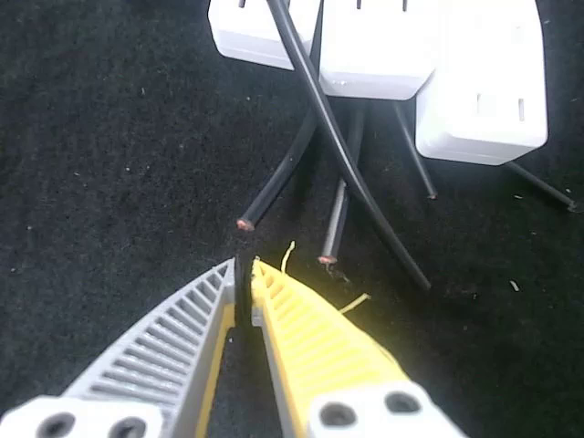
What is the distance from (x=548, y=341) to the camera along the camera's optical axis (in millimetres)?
129

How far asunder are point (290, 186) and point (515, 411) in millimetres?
98

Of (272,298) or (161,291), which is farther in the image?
(161,291)

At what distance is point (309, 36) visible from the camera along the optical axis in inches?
4.44

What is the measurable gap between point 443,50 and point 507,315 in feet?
0.269

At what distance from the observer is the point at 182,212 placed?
13.4 centimetres

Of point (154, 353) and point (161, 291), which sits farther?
point (161, 291)

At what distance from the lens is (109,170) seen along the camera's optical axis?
13.5 cm

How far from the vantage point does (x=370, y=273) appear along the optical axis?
0.431 ft

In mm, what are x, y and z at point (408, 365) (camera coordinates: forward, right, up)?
(130, 39, -47)

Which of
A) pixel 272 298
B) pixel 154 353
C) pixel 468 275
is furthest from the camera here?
pixel 468 275

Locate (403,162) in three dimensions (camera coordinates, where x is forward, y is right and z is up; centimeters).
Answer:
(13.3, 3.9, 1.6)

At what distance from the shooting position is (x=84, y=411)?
69 millimetres

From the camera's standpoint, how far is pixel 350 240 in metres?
0.132

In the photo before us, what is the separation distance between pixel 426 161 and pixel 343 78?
0.041 m

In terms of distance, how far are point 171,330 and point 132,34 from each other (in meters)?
0.098

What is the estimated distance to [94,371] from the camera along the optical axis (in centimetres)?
8.1
